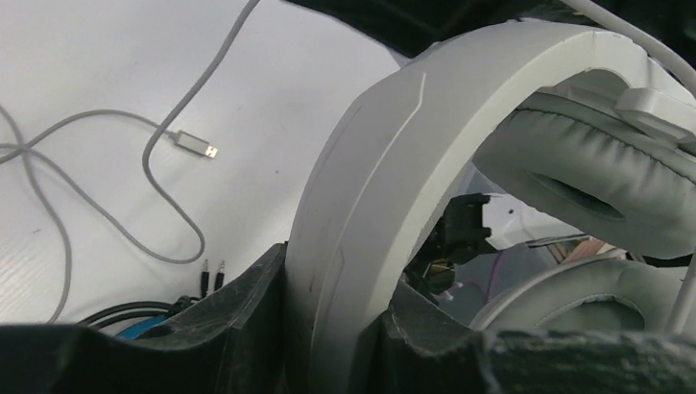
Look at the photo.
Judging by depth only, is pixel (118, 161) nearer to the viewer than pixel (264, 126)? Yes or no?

Yes.

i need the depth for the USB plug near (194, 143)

480 millimetres.

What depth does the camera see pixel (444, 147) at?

82 millimetres.

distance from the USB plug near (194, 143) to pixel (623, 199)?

437 millimetres.

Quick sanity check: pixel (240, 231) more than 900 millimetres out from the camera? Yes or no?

No.

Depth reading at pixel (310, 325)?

93 millimetres.

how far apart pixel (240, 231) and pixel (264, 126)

148 millimetres.

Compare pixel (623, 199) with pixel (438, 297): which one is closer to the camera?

Pixel (623, 199).

